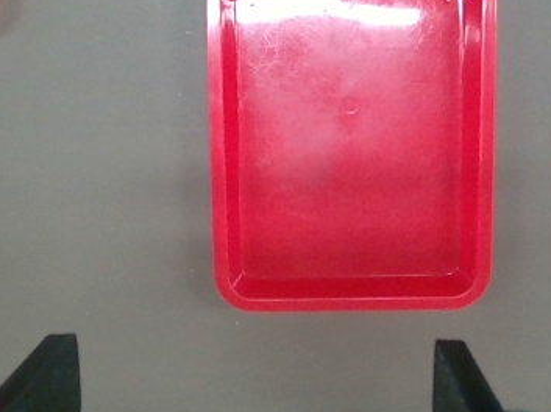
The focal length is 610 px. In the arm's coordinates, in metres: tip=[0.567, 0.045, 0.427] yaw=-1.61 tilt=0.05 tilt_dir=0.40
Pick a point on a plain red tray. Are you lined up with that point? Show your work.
Plain red tray: pixel (351, 131)
Spot straight below the gripper: (295, 160)
Offset right in the image ≈ 0.055 m
Offset up in the image ≈ 0.028 m
Image right, in the arm's axes = (cos(yaw), sin(yaw)) = (cos(-1.61), sin(-1.61)) = (-0.039, -0.999)
Image up, in the arm's axes = (-sin(yaw), cos(yaw)) = (0.999, -0.039)
Move = offset right × image right + offset up × image up = 0.055 × (-0.039, -0.999) + 0.028 × (0.999, -0.039) = (0.026, -0.056) m
New position = tip + move = (0.567, 0.045) + (0.026, -0.056) = (0.593, -0.011) m
Length of the move = √(0.026² + (-0.056)²) = 0.062 m
Lined up (within 0.02 m)? 0.062 ≥ 0.02, so no
